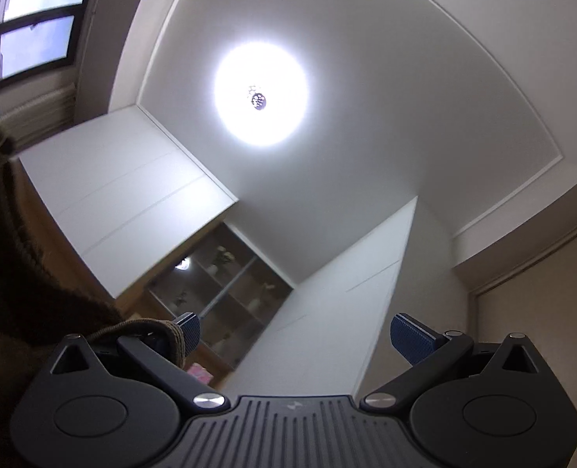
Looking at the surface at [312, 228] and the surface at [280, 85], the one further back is the surface at [312, 228].
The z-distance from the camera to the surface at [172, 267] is 2.13 m.
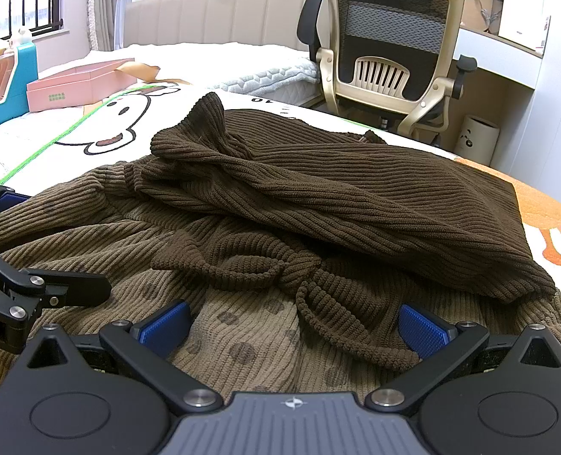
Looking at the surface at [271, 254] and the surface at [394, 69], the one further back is the surface at [394, 69].
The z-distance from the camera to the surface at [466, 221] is 0.16 m.
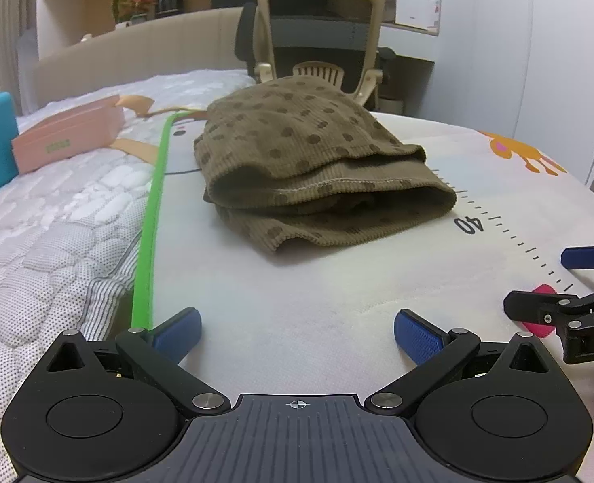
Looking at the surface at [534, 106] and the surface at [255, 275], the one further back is the surface at [534, 106].
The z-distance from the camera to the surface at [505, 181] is 0.31 m.
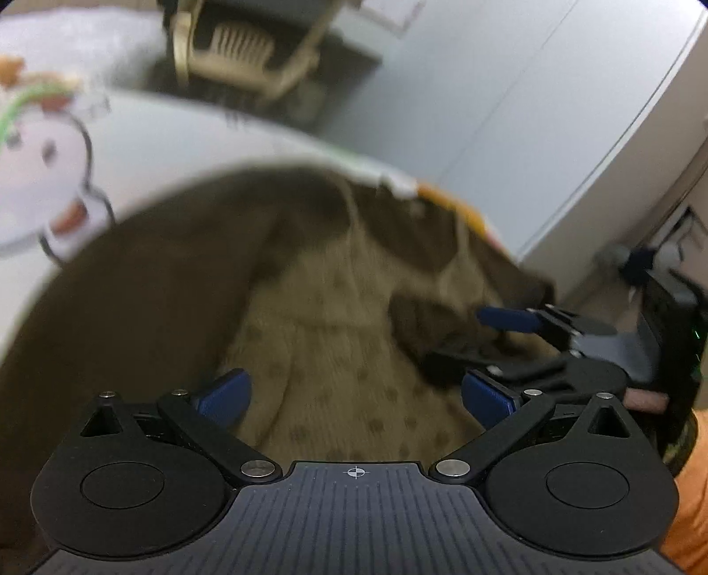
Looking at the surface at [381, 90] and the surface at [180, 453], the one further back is the surface at [381, 90].
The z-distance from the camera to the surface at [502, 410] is 0.10 m.
